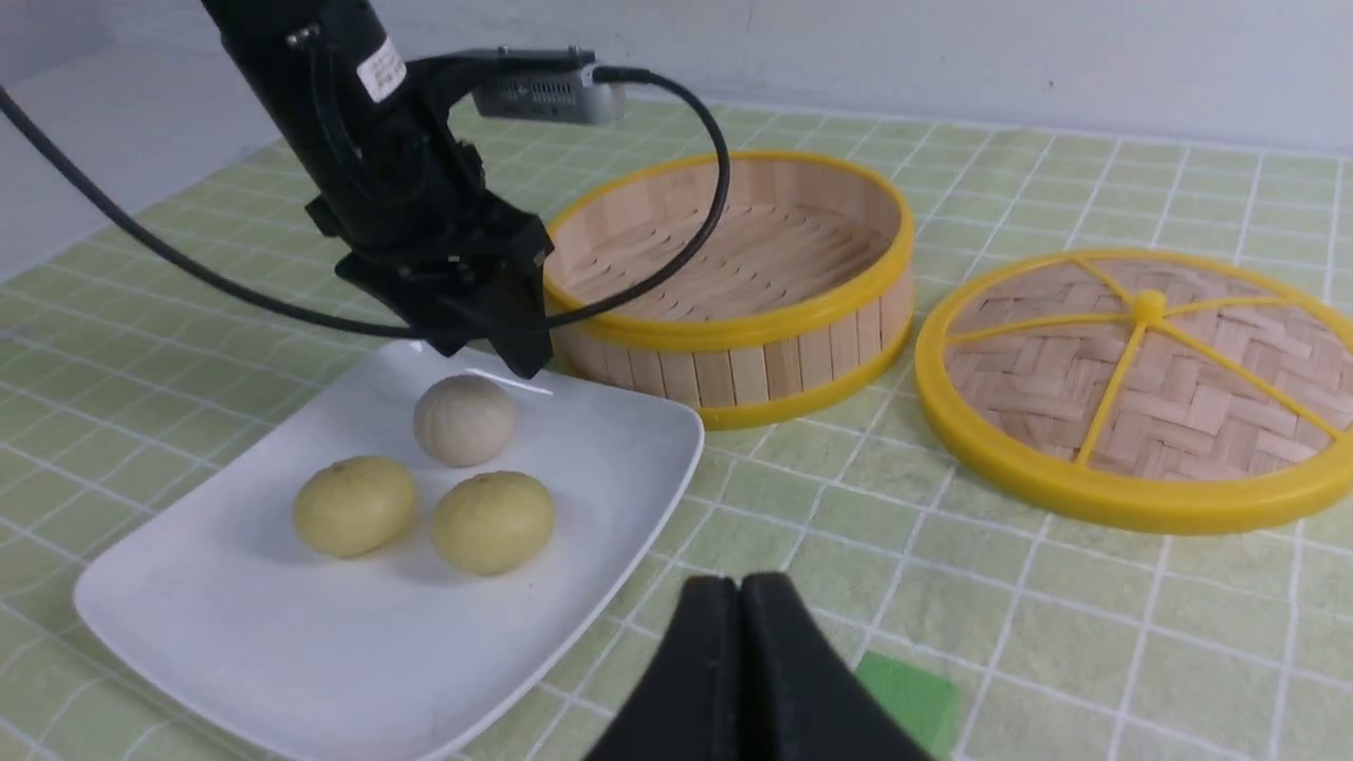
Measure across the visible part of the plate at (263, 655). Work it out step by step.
Real span ≈ 24.4 cm
Opposite edges: (197, 713), (628, 391)
Span in pixels = √((628 − 197)² + (713 − 391)²) = 538 px
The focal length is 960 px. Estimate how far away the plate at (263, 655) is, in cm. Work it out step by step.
Distance from the camera = focal length × real span / span in pixels = 960 × 24.4 / 538 = 43.5 cm
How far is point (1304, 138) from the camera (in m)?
0.676
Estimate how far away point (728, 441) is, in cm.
51.1
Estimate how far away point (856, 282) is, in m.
0.496
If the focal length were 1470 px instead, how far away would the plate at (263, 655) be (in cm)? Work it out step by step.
Distance from the camera = focal length × real span / span in pixels = 1470 × 24.4 / 538 = 66.7 cm
